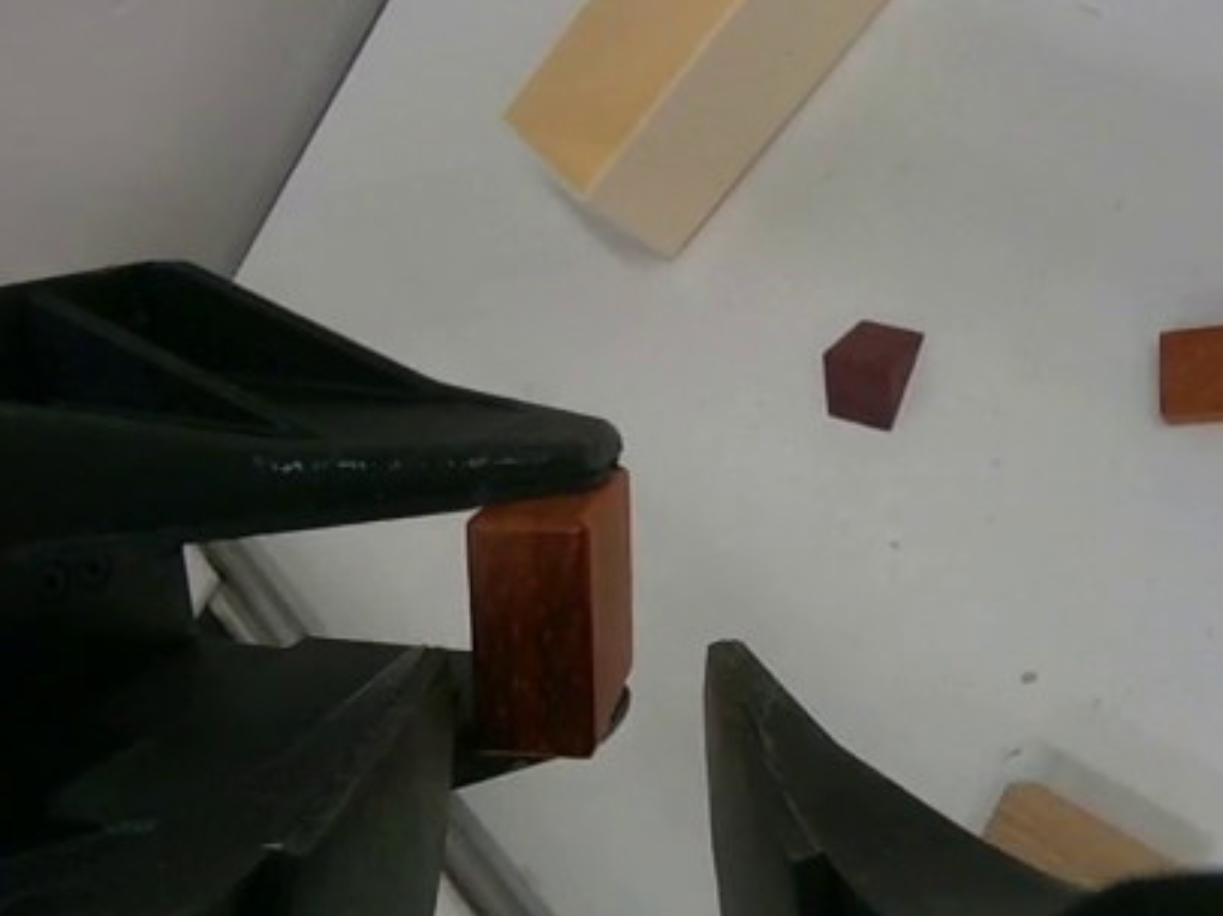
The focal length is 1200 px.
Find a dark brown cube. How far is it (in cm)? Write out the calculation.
Position in the image: (869, 369)
Endpoints: (851, 423), (880, 325)
Size in the image = sqrt((880 - 851)^2 + (423 - 325)^2) = 102 px
Actual size ≈ 4.0 cm
Distance = focal length * actual size / size in the image = 1200 * 4.0 / 102 = 47.1 cm
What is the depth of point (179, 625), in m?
0.20
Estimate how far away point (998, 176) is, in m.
0.46
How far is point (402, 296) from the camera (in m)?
0.64
